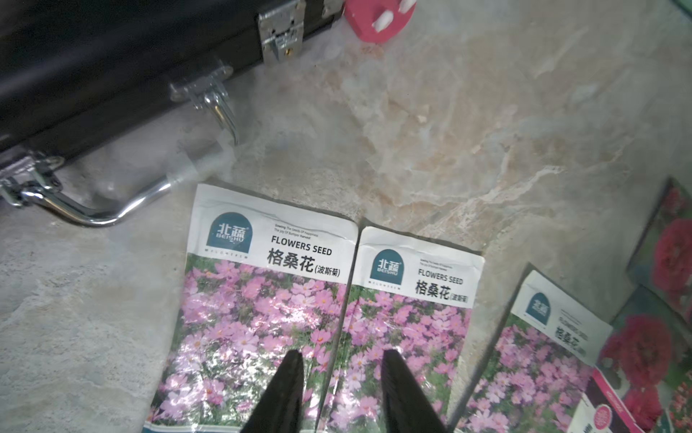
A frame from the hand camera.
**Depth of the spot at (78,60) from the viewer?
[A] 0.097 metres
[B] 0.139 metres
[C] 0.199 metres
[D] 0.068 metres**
[A] 0.097 metres

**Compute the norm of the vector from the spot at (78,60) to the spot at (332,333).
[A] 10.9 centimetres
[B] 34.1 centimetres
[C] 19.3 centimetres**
[C] 19.3 centimetres

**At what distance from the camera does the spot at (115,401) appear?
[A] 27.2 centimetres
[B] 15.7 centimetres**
[B] 15.7 centimetres

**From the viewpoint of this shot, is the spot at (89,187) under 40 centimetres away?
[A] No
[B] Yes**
[B] Yes

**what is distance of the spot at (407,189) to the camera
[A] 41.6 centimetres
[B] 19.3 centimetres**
[B] 19.3 centimetres

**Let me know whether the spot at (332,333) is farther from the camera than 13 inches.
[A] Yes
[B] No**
[B] No

